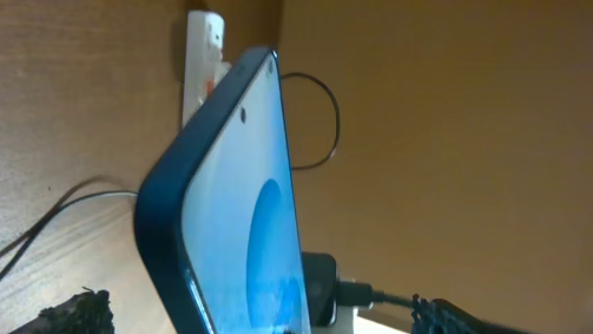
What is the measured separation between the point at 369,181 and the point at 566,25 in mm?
450

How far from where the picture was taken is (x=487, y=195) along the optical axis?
2.661 feet

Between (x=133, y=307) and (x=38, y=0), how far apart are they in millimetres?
364

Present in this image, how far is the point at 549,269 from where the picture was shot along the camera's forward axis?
0.815 meters

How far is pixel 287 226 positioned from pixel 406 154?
0.740m

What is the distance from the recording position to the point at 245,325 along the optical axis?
0.288 feet

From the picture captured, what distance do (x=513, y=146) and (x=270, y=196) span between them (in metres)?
0.795

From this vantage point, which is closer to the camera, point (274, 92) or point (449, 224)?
point (274, 92)

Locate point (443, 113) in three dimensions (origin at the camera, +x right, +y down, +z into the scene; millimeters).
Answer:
(296, -106, 795)

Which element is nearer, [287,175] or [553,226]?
[287,175]

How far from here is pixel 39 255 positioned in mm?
304

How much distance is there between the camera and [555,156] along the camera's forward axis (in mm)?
760

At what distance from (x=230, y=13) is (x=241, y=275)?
0.562 metres

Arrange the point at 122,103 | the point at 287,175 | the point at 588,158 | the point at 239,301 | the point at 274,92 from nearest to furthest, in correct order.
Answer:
the point at 239,301 → the point at 274,92 → the point at 287,175 → the point at 122,103 → the point at 588,158

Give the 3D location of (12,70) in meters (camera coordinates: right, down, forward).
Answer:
(-0.196, -0.067, 0.252)

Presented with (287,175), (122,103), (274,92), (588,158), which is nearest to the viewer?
(274,92)

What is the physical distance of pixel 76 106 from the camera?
0.314 metres

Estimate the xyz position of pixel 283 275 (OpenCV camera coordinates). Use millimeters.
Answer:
(-5, 38, 132)

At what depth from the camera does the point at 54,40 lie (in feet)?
0.923

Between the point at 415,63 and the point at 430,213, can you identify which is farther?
the point at 430,213

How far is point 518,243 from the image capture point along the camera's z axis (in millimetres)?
818

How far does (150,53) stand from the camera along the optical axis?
0.402 metres

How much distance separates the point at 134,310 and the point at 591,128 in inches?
32.71
